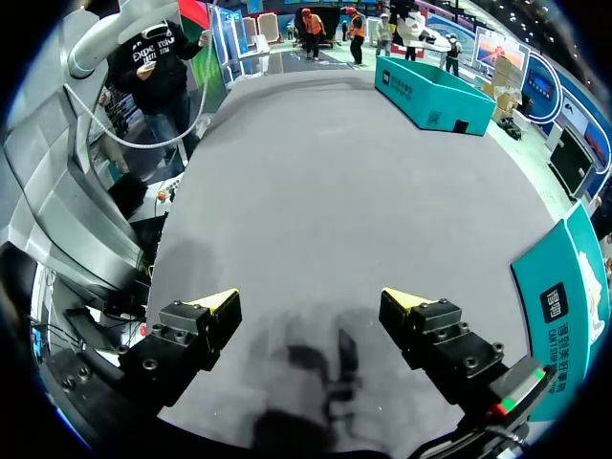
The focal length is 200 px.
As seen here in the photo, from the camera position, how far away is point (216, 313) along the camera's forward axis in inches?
3.22

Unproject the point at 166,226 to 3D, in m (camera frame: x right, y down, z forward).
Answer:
(-0.269, 0.011, 0.311)

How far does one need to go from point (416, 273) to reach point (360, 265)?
0.264 feet

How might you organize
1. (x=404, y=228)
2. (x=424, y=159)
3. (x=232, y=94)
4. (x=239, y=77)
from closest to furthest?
(x=404, y=228) < (x=424, y=159) < (x=232, y=94) < (x=239, y=77)

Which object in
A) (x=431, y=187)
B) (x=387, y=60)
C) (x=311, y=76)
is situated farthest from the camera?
(x=311, y=76)

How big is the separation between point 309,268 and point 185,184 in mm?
326

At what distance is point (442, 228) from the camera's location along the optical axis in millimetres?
277

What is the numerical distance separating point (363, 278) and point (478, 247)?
214 millimetres

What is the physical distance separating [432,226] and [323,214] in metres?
0.177

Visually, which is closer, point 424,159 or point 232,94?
point 424,159

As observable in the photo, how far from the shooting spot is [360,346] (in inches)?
7.65

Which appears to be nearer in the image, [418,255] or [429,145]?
[418,255]

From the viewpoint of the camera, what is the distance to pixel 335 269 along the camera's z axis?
0.254 meters

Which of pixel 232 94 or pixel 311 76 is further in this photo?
pixel 311 76

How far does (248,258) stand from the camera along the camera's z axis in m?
0.269

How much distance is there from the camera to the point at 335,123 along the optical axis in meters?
0.465

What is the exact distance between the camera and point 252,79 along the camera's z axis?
0.825m

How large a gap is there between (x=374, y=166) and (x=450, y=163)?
0.203 m

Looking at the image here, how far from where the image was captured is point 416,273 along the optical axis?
9.44 inches

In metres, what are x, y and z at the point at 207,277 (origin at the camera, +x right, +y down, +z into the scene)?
(-0.145, 0.081, 0.253)

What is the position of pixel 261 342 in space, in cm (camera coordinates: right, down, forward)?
(-5.8, 14.4, 20.2)

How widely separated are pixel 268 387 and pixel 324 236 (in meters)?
0.214

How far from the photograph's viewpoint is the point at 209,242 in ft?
0.940
